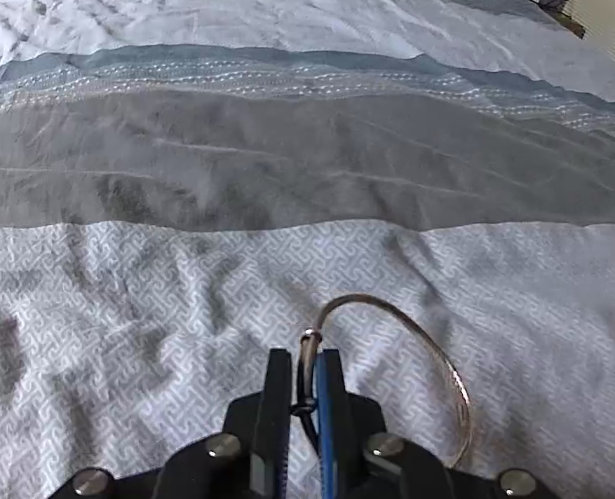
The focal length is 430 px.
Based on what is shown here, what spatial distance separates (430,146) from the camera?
0.297 metres

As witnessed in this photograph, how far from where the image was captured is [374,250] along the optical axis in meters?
0.224

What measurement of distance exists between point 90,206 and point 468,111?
12.10 inches

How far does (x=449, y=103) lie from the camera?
0.351 m

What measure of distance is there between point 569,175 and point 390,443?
12.38 inches

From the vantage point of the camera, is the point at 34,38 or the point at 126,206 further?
the point at 34,38

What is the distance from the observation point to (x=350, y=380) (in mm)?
178

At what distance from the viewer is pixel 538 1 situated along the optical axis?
52.45 inches

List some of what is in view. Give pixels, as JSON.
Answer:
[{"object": "bangle", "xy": [441, 373]}]

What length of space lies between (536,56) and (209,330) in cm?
62.1

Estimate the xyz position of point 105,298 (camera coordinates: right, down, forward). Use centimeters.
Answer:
(-9.3, 2.3, 18.3)

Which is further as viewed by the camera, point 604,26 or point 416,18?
point 604,26

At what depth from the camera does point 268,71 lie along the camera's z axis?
0.352 metres

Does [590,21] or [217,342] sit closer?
[217,342]

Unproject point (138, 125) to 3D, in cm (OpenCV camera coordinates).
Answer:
(-11.6, -8.5, 27.1)

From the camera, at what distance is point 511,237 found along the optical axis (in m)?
0.242

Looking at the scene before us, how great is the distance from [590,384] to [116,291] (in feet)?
0.794

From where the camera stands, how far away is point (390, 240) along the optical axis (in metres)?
0.229
